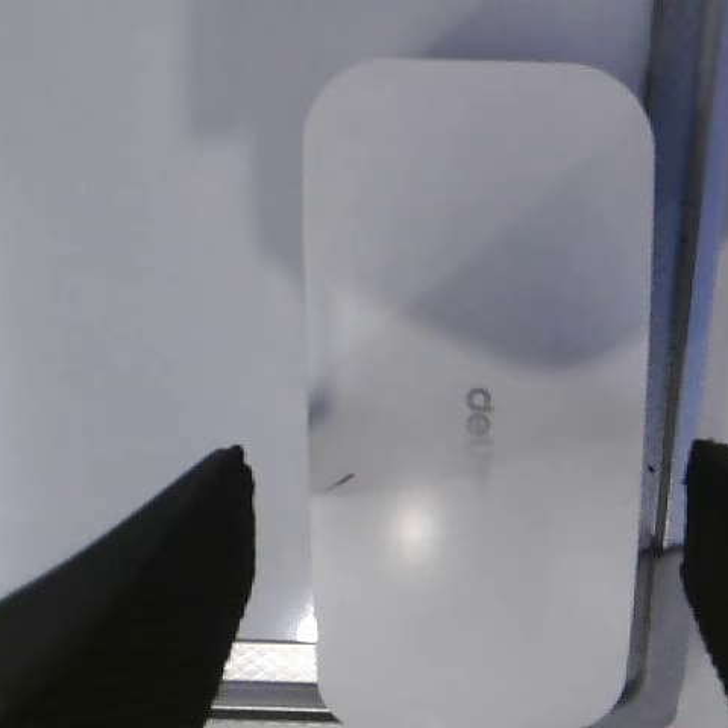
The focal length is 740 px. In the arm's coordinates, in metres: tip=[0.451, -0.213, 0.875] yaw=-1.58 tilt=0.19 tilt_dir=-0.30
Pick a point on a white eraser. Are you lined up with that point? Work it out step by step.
White eraser: pixel (480, 304)
Where the gripper would land: (459, 451)
Gap right in the image ≈ 0.004 m
Gap up in the image ≈ 0.027 m
Image right, in the arm's axes = (cos(yaw), sin(yaw)) = (cos(-1.58), sin(-1.58)) = (-0.009, -1.000)
Image up, in the arm's axes = (-sin(yaw), cos(yaw)) = (1.000, -0.009)
Move = gap right × image right + gap up × image up = 0.004 × (-0.009, -1.000) + 0.027 × (1.000, -0.009) = (0.027, -0.004) m
New position = tip + move = (0.451, -0.213) + (0.027, -0.004) = (0.478, -0.217) m
Distance to move = √(0.027² + (-0.004)²) = 0.027 m
Lined up (within 0.02 m)? 0.027 ≥ 0.02, so no
